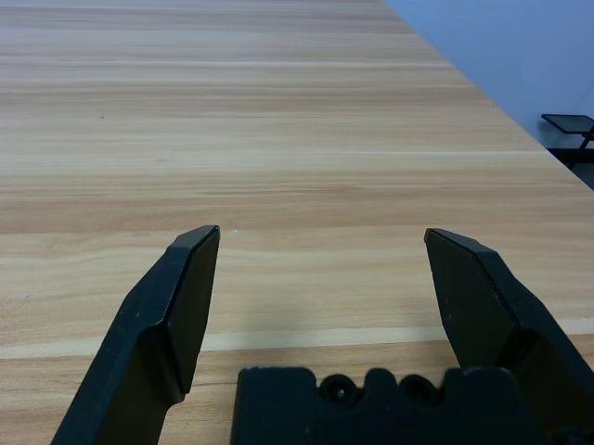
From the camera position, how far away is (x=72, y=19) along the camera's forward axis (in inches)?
19.86

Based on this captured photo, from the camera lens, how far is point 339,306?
0.19 m

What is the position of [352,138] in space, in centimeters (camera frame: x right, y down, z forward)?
(5.3, -7.4, 32.6)

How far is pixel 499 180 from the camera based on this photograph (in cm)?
28.3

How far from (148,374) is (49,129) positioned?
349 mm

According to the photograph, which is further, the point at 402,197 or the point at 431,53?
the point at 431,53

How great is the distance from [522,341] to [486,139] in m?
0.30

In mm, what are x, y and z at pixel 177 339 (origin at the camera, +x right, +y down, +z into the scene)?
(-25, 26, 80)

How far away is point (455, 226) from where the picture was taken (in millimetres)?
240

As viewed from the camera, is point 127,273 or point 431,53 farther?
point 431,53

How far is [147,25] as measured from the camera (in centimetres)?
50.4

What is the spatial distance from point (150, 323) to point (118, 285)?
14.0 cm

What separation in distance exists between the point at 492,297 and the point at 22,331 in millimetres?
198

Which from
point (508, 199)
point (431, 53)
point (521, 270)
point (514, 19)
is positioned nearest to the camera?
point (521, 270)

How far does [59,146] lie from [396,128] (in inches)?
11.81

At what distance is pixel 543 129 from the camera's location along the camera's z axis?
974 mm

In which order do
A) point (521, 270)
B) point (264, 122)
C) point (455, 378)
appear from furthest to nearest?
point (264, 122), point (521, 270), point (455, 378)

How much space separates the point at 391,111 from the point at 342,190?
14.3 centimetres

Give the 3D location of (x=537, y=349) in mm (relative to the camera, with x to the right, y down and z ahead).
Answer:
(52, 27, 77)

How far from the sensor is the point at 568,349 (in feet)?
0.24

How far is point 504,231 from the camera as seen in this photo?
9.32 inches

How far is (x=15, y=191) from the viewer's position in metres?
0.26

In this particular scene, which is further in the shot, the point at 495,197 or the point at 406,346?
the point at 495,197
